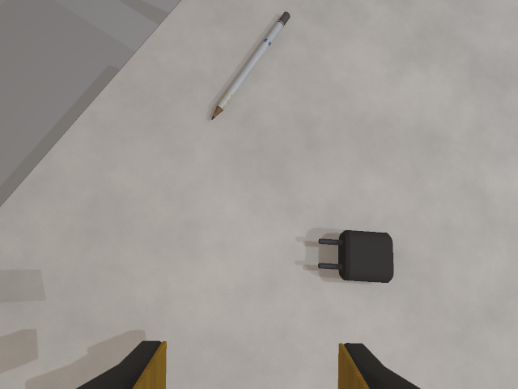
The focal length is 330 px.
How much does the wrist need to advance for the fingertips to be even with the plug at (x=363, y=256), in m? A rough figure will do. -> About 0.12 m
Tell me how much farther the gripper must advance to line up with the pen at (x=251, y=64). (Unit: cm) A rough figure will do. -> About 17 cm
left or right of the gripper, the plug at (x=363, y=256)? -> Right
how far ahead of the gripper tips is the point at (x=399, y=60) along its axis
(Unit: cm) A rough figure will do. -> About 19 cm
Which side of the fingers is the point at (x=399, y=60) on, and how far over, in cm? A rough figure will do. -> 14 cm right
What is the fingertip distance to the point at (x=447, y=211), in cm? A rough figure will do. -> About 24 cm
